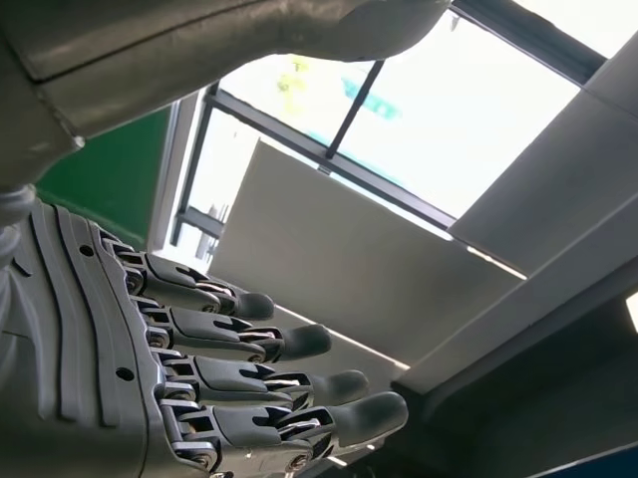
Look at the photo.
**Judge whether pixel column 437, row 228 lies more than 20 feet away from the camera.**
no

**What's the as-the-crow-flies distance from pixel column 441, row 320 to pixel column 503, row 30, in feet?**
7.1 feet

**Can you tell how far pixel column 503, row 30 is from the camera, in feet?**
8.1 feet

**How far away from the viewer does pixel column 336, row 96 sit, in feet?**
9.5 feet

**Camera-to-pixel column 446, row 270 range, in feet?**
10.7 feet

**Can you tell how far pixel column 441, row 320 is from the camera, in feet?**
11.7 feet

